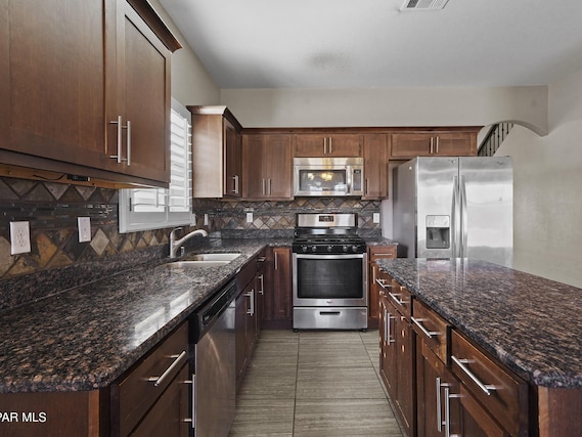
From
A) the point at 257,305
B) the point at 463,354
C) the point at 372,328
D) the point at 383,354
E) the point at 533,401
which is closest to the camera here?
the point at 533,401

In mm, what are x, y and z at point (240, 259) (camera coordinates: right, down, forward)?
(-358, 295, 2405)

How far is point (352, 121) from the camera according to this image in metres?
4.08

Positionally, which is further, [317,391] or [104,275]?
[317,391]

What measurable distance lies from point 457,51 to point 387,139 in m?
1.10

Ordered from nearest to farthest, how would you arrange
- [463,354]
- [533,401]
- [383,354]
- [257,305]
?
[533,401] < [463,354] < [383,354] < [257,305]

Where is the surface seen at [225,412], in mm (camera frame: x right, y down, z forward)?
(-340, 1014, 1746)

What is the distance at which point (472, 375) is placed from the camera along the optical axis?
98 cm

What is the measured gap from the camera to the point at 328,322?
11.6 feet

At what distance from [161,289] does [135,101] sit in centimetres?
83

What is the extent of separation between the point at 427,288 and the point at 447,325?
0.29 metres

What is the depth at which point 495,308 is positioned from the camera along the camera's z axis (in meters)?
1.12

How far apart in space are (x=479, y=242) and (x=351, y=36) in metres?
2.34

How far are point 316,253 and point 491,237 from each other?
179 cm

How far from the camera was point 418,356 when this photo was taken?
4.92 feet

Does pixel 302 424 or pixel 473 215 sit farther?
pixel 473 215

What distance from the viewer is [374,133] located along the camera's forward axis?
12.7 feet

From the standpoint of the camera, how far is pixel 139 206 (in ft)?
6.96

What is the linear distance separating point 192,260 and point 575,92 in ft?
14.3

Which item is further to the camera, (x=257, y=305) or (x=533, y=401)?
(x=257, y=305)

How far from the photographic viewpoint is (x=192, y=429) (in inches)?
50.4

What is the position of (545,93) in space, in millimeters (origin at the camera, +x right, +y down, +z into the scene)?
(3122, -1529, 3955)

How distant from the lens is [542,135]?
4067mm
